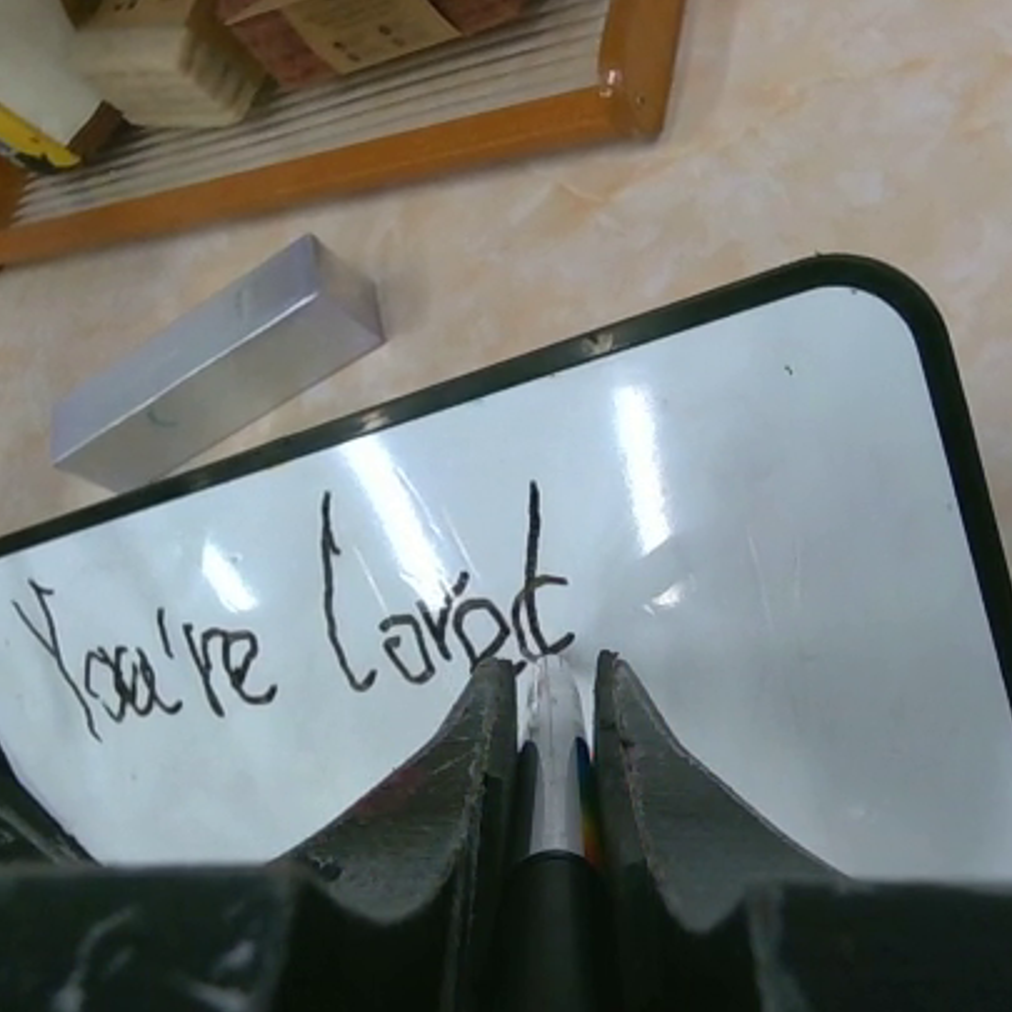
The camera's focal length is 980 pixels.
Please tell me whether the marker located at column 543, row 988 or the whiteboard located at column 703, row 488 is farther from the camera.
the whiteboard
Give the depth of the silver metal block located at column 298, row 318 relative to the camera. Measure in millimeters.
~416 millimeters
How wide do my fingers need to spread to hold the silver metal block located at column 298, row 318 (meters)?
~0.053 meters
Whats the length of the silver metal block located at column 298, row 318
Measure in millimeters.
~172 millimeters
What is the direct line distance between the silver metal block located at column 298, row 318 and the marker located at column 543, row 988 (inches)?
~15.1 inches
